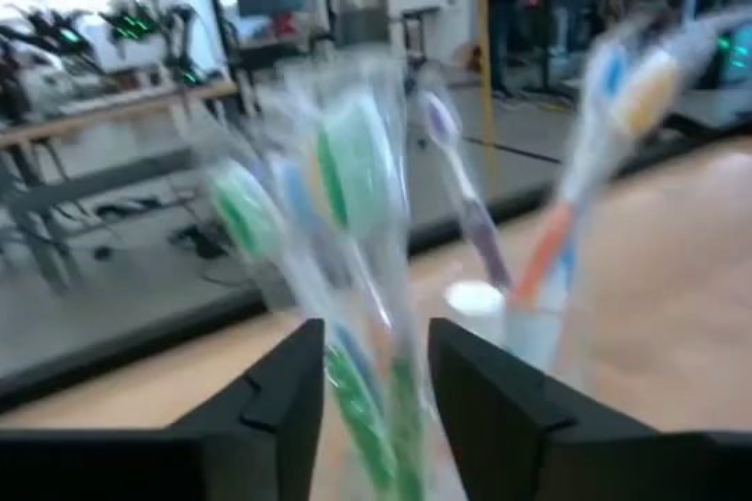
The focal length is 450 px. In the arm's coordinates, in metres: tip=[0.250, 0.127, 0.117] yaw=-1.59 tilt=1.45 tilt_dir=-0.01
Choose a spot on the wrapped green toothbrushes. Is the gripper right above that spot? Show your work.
Wrapped green toothbrushes: at (368, 390)
Going straight down, the gripper lands at: (382, 449)
Error right in the image ≈ -0.002 m
Error up in the image ≈ 0.011 m
Image right, in the arm's axes = (cos(yaw), sin(yaw)) = (cos(-1.59), sin(-1.59)) = (-0.019, -1.000)
Image up, in the arm's axes = (-sin(yaw), cos(yaw)) = (1.000, -0.019)
Move = error right × image right + error up × image up = -0.002 × (-0.019, -1.000) + 0.011 × (1.000, -0.019) = (0.011, 0.002) m
Goal = tip + move = (0.250, 0.127) + (0.011, 0.002) = (0.261, 0.129) m
Distance to move = √(0.011² + 0.002²) = 0.011 m
Lined up (within 0.02 m)? 0.011 < 0.02, so yes
